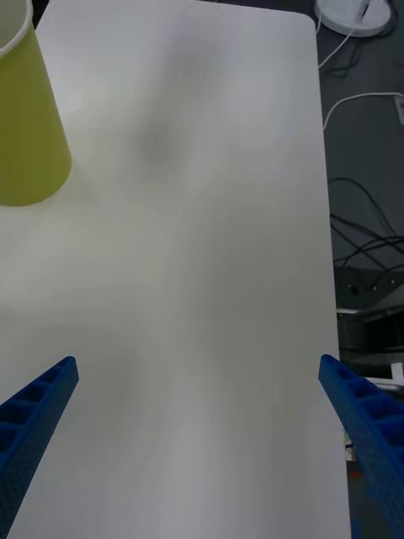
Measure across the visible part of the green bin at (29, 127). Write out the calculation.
Actual size ~ 22.6 cm
Edge pixels: (35, 34), (35, 202)
Apparent size = 202 - 34 = 168 px
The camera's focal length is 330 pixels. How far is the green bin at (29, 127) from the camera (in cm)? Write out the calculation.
Distance = focal length * actual size / apparent size = 330 * 22.6 / 168 = 44.4 cm
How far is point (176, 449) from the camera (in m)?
0.39
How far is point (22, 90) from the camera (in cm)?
37.0
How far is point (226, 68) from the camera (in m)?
0.67
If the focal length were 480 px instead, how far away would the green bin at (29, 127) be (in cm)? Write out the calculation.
Distance = focal length * actual size / apparent size = 480 * 22.6 / 168 = 64.6 cm
